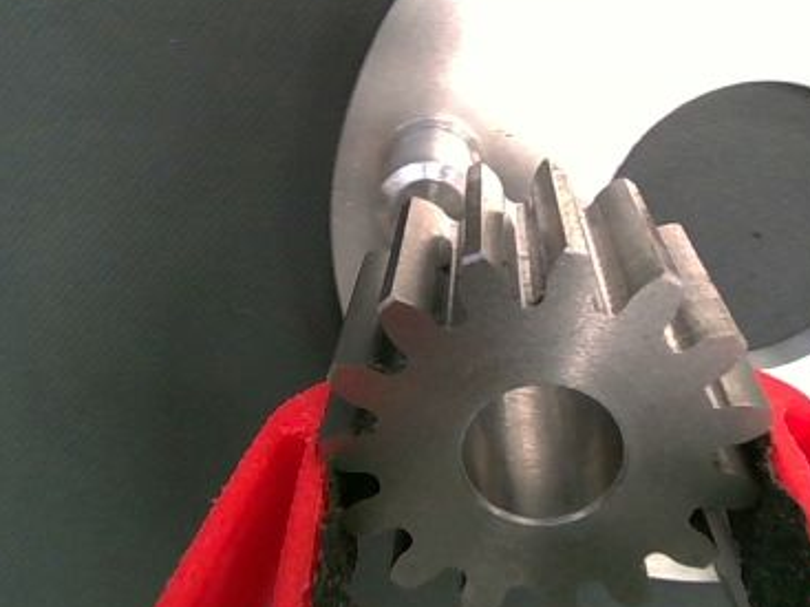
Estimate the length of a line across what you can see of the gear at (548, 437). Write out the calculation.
Actual size ~ 4.4 cm
Edges: (548, 166), (548, 594)
Size in pixels = 594 - 166 = 428 px
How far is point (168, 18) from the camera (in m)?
0.14
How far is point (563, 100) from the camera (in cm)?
13.4
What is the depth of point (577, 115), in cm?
13.5
